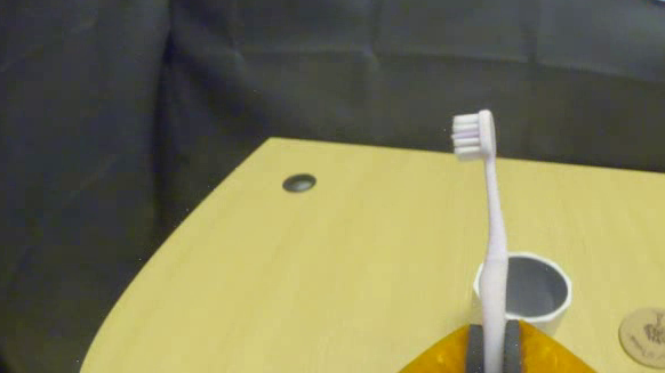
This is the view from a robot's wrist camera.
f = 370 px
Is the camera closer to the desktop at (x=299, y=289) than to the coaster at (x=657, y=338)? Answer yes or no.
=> No
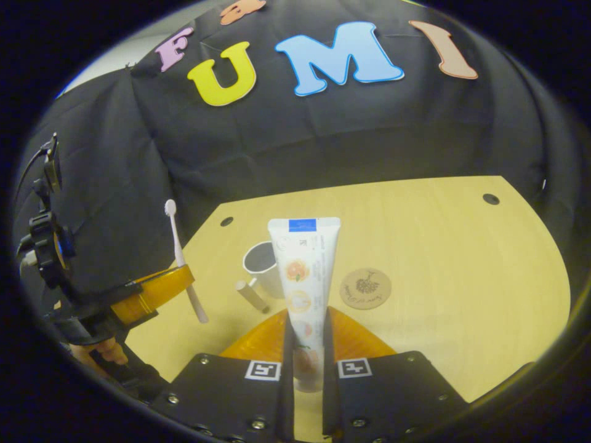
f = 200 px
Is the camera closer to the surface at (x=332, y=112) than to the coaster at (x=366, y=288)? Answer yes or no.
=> No
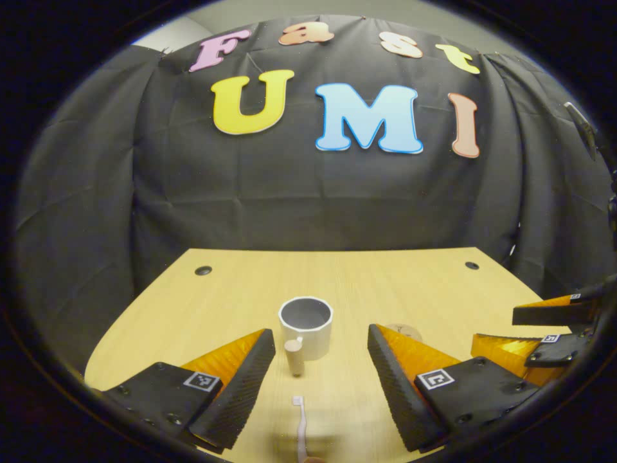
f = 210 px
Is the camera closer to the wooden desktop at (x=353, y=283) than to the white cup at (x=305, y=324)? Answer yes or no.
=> No
